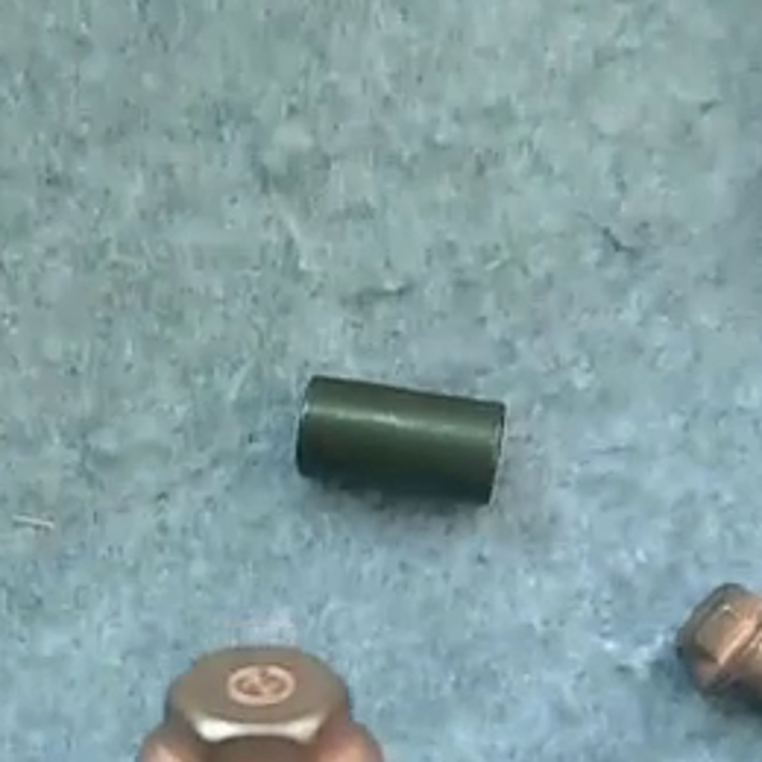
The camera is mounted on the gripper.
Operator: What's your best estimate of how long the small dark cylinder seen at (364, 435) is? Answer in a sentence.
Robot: It comes to about 3.4 centimetres.
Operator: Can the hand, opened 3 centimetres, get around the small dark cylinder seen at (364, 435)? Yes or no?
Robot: Yes.
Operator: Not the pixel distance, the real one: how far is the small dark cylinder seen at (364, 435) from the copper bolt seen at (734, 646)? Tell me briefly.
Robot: Roughly 7.0 centimetres in a straight line.
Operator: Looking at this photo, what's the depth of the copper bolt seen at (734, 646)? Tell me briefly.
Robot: Depth: 21.4 centimetres.
